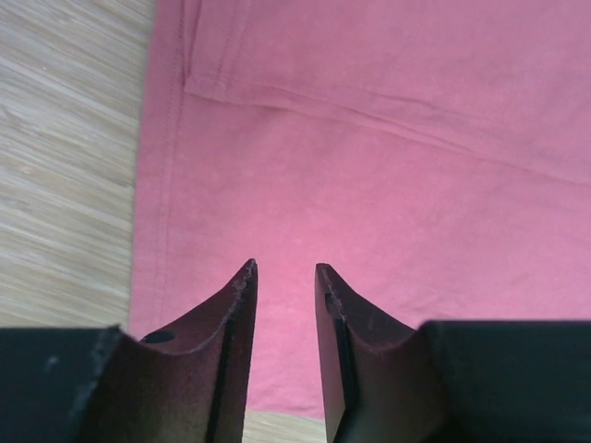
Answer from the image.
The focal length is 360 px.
Q1. Which is nearer in depth, the spot at 500,88 or the spot at 435,197?
1. the spot at 500,88 2. the spot at 435,197
A1. 1. the spot at 500,88

Q2. Distance, the spot at 553,42 to the spot at 479,198?
1. 0.326 m 2. 0.090 m 3. 0.139 m 4. 0.213 m
A2. 2. 0.090 m

Q3. How far away from the viewer does the spot at 553,42 sit?
1. 0.186 m 2. 0.359 m
A3. 1. 0.186 m

Q4. In this picture, how far from the camera is the spot at 102,323?
1. 0.254 m 2. 0.138 m
A4. 1. 0.254 m

